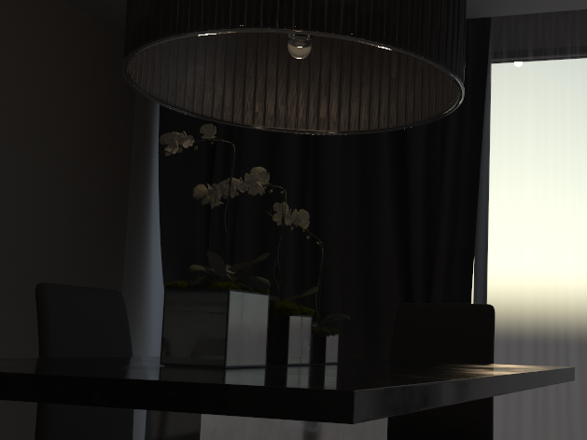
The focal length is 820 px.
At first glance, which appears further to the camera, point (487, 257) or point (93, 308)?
point (487, 257)

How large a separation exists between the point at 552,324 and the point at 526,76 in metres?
1.38

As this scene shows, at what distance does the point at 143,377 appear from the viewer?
1.19m

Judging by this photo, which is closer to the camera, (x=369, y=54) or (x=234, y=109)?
(x=369, y=54)

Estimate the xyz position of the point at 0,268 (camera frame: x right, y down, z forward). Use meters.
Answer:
(-1.33, 0.22, 3.99)

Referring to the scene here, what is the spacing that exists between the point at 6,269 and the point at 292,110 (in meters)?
2.31

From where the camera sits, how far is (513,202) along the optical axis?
446 cm

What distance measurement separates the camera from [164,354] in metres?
1.64

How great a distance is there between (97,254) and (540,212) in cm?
242

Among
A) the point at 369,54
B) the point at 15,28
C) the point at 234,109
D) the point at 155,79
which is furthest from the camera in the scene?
the point at 15,28

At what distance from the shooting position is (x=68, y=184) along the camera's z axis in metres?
4.43

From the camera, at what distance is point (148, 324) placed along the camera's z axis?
5.04 meters

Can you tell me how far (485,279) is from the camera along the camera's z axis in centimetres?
445

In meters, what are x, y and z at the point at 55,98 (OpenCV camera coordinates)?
(-1.18, -0.61, 4.36)

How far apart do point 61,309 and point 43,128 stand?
192cm

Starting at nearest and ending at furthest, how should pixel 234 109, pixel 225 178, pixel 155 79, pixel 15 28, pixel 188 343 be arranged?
pixel 188 343 < pixel 155 79 < pixel 234 109 < pixel 15 28 < pixel 225 178

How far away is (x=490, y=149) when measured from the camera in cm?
455

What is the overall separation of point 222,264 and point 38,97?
9.47 ft

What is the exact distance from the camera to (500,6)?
4041 mm

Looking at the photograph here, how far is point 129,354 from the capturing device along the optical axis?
9.14 feet

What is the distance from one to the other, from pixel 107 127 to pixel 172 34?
3.13m

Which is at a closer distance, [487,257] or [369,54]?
[369,54]

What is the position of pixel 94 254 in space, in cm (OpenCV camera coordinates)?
(-105, 19, 460)
